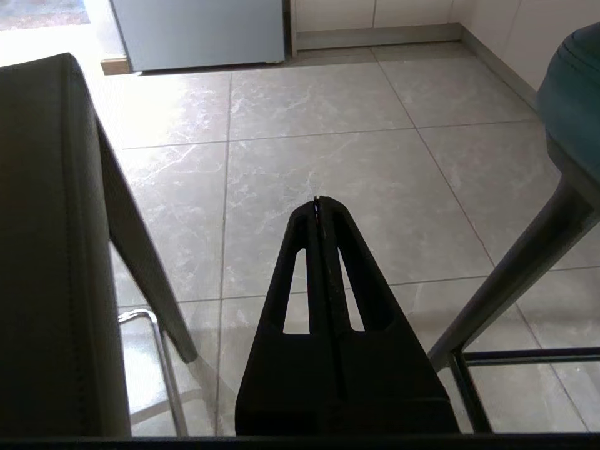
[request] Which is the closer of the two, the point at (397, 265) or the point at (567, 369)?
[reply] The point at (567, 369)
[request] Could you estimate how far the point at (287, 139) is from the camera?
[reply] 1.28 m
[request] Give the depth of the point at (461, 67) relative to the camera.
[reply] 1.60 m
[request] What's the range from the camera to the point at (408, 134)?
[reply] 1.30 m
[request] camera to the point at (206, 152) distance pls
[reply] 1.24 m
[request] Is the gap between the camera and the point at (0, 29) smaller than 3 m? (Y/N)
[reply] Y
